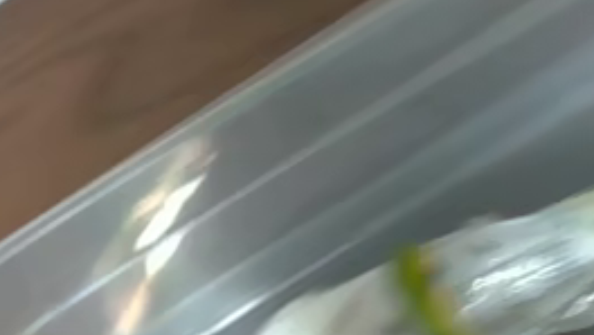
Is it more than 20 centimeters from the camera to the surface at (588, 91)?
yes

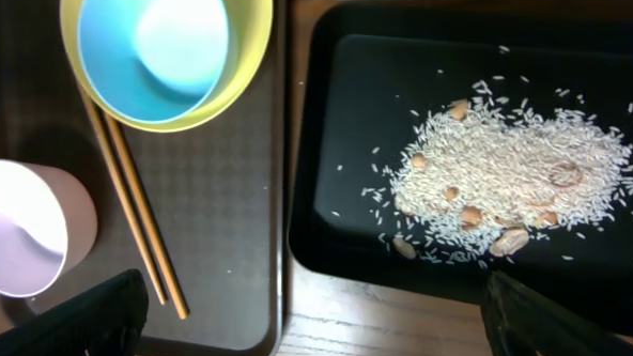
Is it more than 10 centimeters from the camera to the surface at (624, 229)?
yes

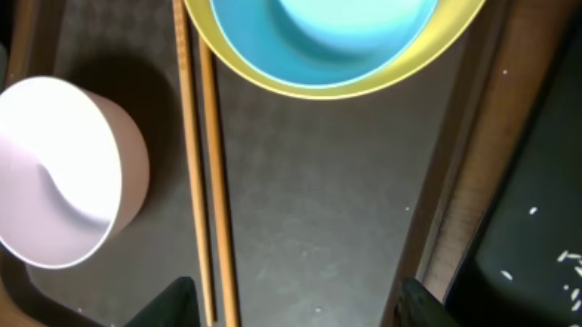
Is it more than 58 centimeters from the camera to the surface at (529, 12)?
no

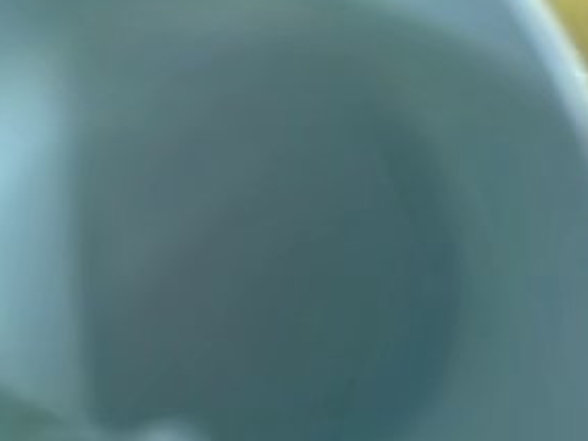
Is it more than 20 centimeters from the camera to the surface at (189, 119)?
no

